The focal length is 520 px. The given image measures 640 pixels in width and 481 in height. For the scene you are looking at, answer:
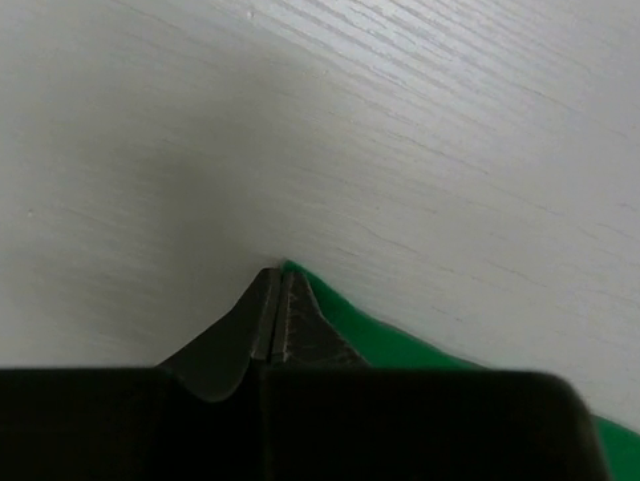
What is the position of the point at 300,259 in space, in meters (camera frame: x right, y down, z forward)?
(-0.006, 0.006, 0.152)

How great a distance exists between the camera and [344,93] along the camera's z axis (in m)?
0.138

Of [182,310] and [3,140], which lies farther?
[182,310]

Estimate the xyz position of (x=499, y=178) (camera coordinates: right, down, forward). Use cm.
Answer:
(5.1, -1.8, 15.0)

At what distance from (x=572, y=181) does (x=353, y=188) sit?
6.4 centimetres

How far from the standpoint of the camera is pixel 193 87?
0.133 meters

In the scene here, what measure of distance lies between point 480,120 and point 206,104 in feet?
0.244

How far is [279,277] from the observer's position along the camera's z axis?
0.138 metres

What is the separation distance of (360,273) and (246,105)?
0.191 feet

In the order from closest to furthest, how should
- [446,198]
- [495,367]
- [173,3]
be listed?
1. [173,3]
2. [446,198]
3. [495,367]

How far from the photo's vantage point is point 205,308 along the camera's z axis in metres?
0.155

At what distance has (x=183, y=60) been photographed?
0.429 ft

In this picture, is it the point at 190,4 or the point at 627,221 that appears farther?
the point at 627,221

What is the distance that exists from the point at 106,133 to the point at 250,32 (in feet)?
0.151

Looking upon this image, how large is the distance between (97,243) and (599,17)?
0.150 meters

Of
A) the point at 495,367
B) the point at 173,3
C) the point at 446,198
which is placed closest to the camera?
the point at 173,3

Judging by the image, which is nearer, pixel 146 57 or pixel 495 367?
pixel 146 57

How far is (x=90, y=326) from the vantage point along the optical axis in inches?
6.03

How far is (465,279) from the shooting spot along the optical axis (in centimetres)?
16.0

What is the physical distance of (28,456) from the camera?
1.21 inches

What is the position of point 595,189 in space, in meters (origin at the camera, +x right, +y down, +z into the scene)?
(0.081, -0.015, 0.154)

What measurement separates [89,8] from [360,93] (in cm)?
7.2

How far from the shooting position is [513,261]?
0.159 m
